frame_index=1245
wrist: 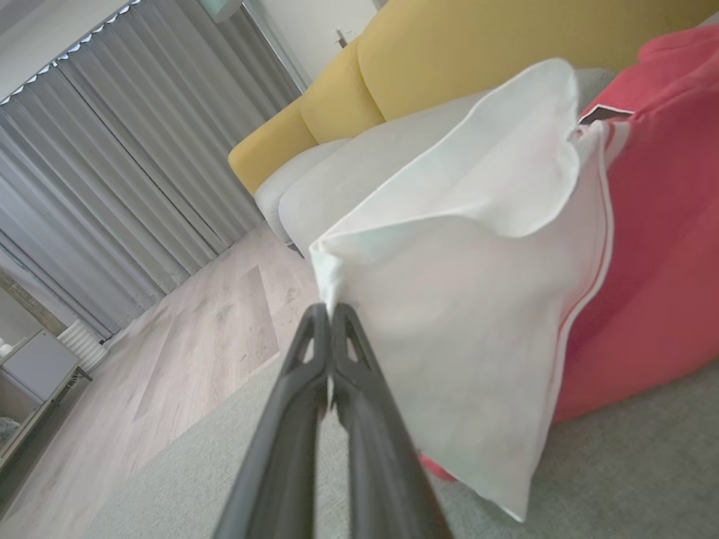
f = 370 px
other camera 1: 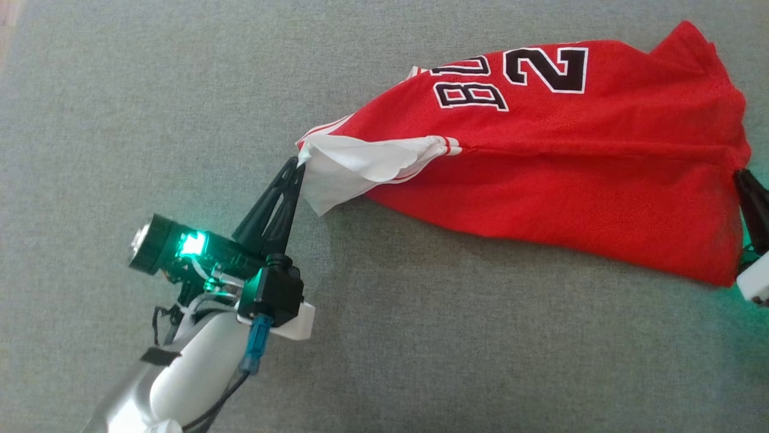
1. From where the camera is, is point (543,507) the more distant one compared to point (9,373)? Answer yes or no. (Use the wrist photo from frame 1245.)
no
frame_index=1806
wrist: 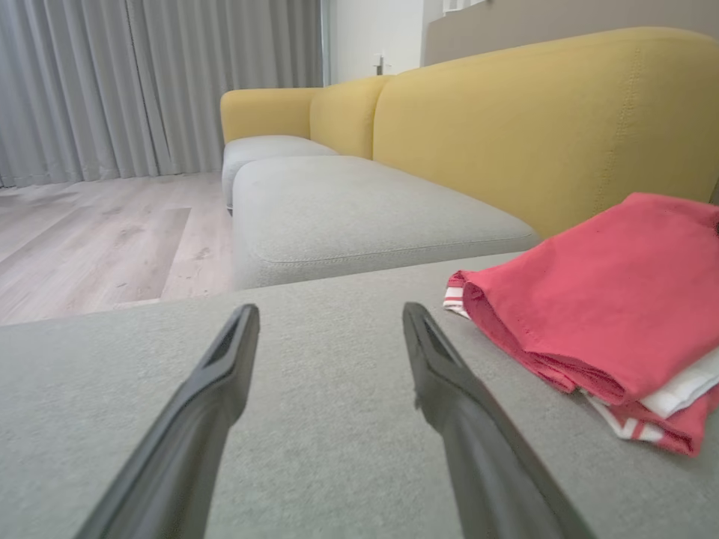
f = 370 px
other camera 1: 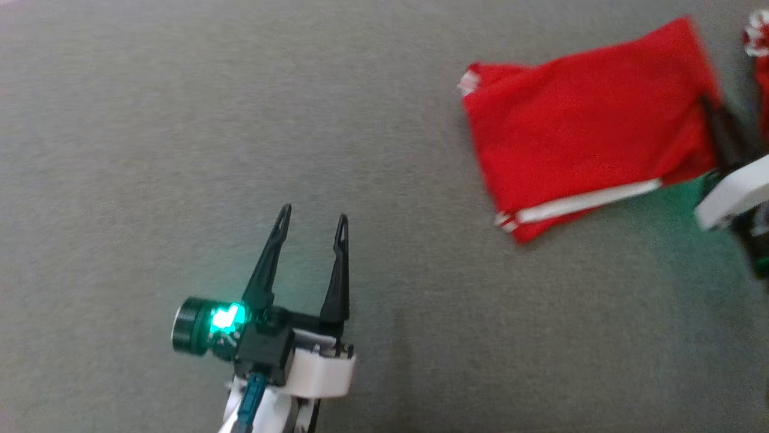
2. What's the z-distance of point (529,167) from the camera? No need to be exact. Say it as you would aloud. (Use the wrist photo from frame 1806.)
seventy-eight centimetres
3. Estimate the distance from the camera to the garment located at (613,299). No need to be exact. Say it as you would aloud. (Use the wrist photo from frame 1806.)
twenty-seven centimetres
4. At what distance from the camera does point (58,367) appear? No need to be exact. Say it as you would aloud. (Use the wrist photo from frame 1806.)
twenty-four centimetres
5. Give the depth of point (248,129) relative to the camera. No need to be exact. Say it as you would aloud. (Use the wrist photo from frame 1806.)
two hundred fifty-four centimetres
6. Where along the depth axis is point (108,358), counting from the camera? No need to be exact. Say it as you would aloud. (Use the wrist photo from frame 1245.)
two hundred fifty-seven centimetres
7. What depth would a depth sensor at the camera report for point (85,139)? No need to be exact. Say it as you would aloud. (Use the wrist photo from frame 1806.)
two hundred eighty-eight centimetres
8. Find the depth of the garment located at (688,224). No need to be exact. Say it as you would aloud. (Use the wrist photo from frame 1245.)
fourteen centimetres
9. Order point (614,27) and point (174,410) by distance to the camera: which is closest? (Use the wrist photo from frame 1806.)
point (174,410)
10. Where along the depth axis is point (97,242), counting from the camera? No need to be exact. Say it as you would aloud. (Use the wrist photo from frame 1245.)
three hundred eight centimetres
